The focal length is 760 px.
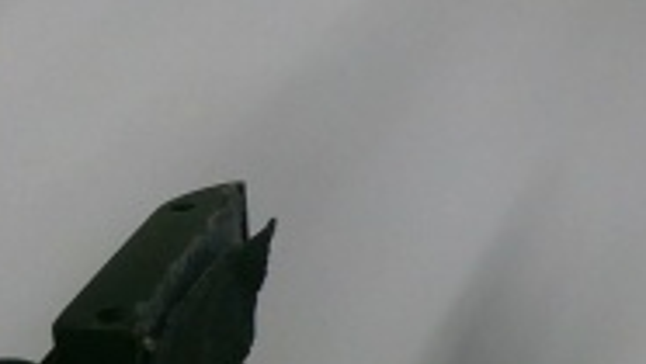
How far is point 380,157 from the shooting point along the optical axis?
0.194 meters

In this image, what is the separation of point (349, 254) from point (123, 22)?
94mm

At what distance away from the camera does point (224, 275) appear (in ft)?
0.296

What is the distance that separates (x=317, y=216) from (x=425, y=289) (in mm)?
32

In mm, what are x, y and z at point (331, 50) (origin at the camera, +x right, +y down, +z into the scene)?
(3, -37, 212)

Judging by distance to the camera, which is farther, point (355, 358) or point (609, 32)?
point (609, 32)

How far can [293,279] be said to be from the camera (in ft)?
0.585

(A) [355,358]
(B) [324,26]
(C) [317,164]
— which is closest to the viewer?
(A) [355,358]

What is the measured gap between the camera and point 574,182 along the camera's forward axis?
0.188m

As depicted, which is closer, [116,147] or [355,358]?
[355,358]

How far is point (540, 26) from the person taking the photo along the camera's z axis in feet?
0.703

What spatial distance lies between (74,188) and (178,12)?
6.0 centimetres

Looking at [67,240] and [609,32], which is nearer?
[67,240]

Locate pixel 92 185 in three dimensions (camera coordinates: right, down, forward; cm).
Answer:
(-5.5, 0.1, 19.2)

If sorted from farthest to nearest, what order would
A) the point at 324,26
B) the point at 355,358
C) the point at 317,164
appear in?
the point at 324,26
the point at 317,164
the point at 355,358

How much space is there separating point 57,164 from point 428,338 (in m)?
0.101

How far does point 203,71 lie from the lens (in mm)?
209

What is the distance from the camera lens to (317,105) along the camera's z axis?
0.202m

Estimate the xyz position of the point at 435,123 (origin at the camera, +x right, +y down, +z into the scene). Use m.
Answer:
(0.030, -0.016, 0.198)

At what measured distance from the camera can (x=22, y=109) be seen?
20.5 centimetres

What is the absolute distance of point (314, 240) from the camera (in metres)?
0.183
